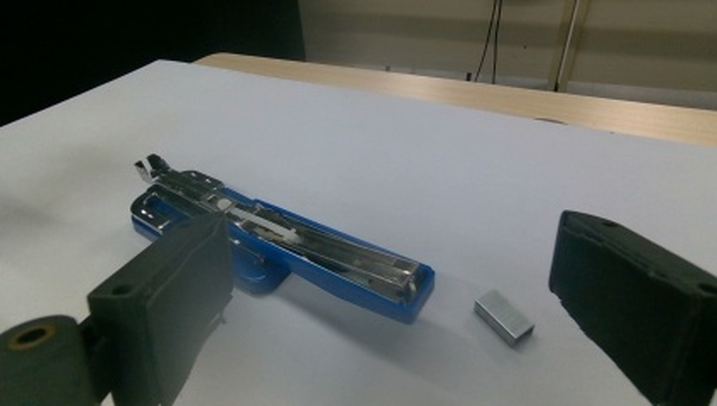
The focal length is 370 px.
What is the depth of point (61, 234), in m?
0.260
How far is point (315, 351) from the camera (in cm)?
17.1
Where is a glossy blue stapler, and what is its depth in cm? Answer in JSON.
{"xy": [284, 244], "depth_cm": 18.1}
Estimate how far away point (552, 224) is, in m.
0.213
